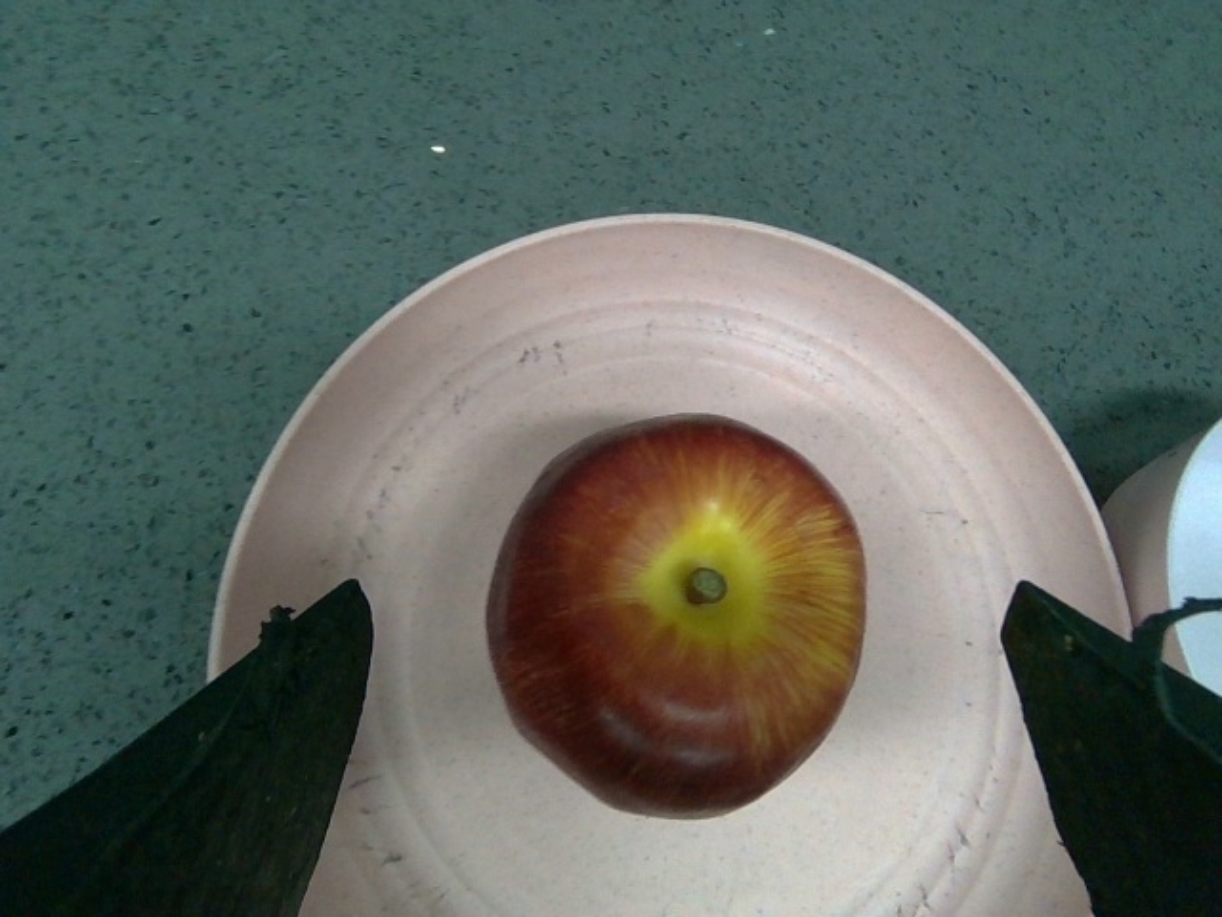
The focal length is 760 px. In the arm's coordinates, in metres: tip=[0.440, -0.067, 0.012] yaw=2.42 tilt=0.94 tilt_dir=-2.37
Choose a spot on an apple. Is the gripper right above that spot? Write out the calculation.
Apple: at (676, 597)
Where the gripper would land: (646, 649)
Offset right in the image ≈ 0.006 m
Offset up in the image ≈ 0.009 m
Image right, in the arm's axes = (cos(yaw), sin(yaw)) = (cos(2.42), sin(2.42)) = (-0.751, 0.661)
Image up, in the arm's axes = (-sin(yaw), cos(yaw)) = (-0.661, -0.751)
Move = offset right × image right + offset up × image up = 0.006 × (-0.751, 0.661) + 0.009 × (-0.661, -0.751) = (-0.010, -0.003) m
Target = tip + move = (0.440, -0.067) + (-0.010, -0.003) = (0.430, -0.070) m
Distance to move = √((-0.010)² + (-0.003)²) = 0.010 m
Lined up (within 0.02 m)? 0.010 < 0.02, so yes
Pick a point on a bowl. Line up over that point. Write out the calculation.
Bowl: at (1165, 514)
Where the gripper would land: (646, 649)
Offset right in the image ≈ 0.139 m
Offset up in the image ≈ 0.044 m
Image right, in the arm's axes = (cos(yaw), sin(yaw)) = (cos(2.42), sin(2.42)) = (-0.751, 0.661)
Image up, in the arm's axes = (-sin(yaw), cos(yaw)) = (-0.661, -0.751)
Move = offset right × image right + offset up × image up = 0.139 × (-0.751, 0.661) + 0.044 × (-0.661, -0.751) = (-0.133, 0.059) m
Target = tip + move = (0.440, -0.067) + (-0.133, 0.059) = (0.307, -0.008) m
Distance to move = √((-0.133)² + 0.059²) = 0.145 m
Lined up to begin with (within 0.02 m)? 0.145 ≥ 0.02, so no
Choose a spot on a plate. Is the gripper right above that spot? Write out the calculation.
Plate: at (579, 329)
Where the gripper would land: (646, 649)
Offset right in the image ≈ -0.009 m
Offset up in the image ≈ 0.096 m
Image right, in the arm's axes = (cos(yaw), sin(yaw)) = (cos(2.42), sin(2.42)) = (-0.751, 0.661)
Image up, in the arm's axes = (-sin(yaw), cos(yaw)) = (-0.661, -0.751)
Move = offset right × image right + offset up × image up = -0.009 × (-0.751, 0.661) + 0.096 × (-0.661, -0.751) = (-0.057, -0.078) m
Target = tip + move = (0.440, -0.067) + (-0.057, -0.078) = (0.383, -0.145) m
Distance to move = √((-0.057)² + (-0.078)²) = 0.097 m
Lined up (within 0.02 m)? 0.097 ≥ 0.02, so no
